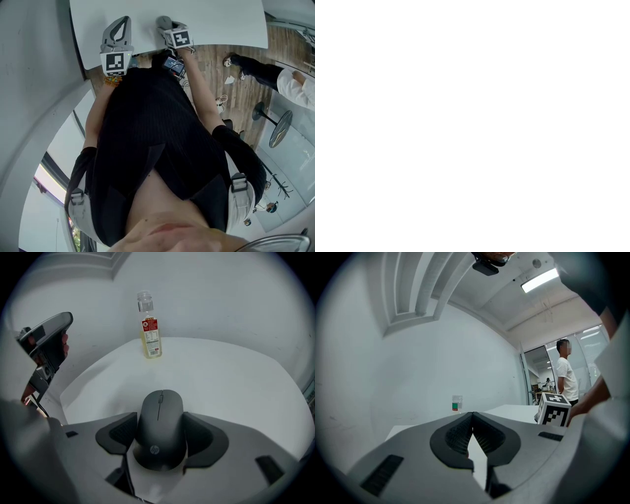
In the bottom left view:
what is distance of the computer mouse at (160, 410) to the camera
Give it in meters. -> It's 0.08 meters away.
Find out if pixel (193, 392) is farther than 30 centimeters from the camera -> no
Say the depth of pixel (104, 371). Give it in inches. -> It's about 9 inches away.
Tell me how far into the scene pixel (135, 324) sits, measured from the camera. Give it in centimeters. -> Roughly 65 centimeters from the viewpoint.
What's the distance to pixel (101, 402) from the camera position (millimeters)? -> It's roughly 140 millimeters from the lens.
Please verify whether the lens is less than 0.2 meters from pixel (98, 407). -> yes
